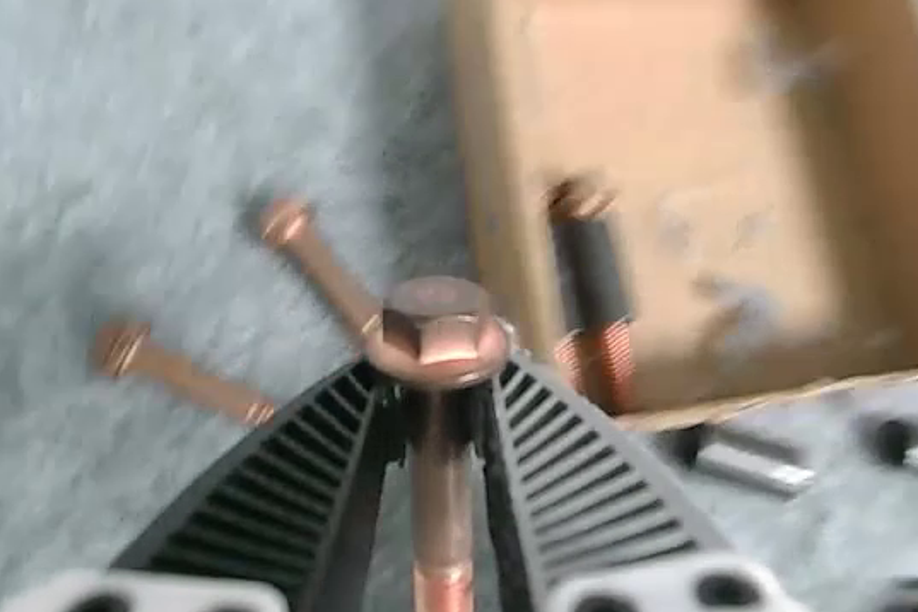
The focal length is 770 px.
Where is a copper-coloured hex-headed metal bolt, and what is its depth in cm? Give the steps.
Pixel: (125, 349)
Edges: (96, 338), (266, 398)
Size in pixels = √((266 − 96)² + (398 − 338)²) = 180 px
Real size ≈ 5.4 cm
Depth = focal length × real size / size in pixels = 770 × 5.4 / 180 = 23.1 cm
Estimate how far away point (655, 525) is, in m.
0.080
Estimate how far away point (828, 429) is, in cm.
26.5
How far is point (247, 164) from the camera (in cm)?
26.1
